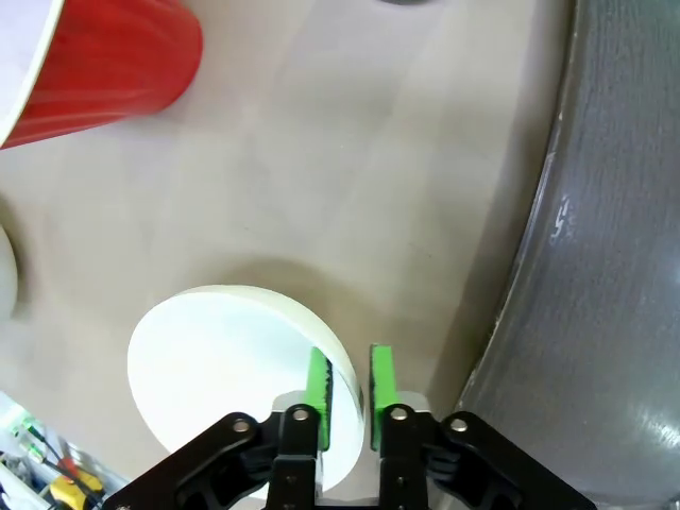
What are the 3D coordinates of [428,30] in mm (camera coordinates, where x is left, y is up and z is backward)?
(-40, 99, -139)

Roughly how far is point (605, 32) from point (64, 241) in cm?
35.4

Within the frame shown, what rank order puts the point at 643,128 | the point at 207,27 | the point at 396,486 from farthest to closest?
the point at 207,27
the point at 643,128
the point at 396,486

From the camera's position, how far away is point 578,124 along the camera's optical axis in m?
0.127

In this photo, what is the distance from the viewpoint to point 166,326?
6.50 inches

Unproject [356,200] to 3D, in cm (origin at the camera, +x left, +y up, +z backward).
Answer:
(-1.0, 3.0, -17.1)

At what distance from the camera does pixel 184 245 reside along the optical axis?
0.689 feet

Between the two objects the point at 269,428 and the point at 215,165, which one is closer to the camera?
the point at 269,428

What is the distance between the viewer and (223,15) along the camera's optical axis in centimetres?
16.1

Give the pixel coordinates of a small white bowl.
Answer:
[223, 371]

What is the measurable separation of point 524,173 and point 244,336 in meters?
0.142

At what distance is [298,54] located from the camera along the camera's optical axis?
157mm

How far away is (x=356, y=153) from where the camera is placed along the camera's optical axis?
0.163 metres

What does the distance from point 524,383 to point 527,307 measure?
0.132ft

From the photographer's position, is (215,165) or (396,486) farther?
(215,165)

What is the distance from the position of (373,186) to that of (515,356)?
4.06 inches

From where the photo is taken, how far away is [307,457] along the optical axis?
0.084 m

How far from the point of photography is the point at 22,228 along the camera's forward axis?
0.262 metres
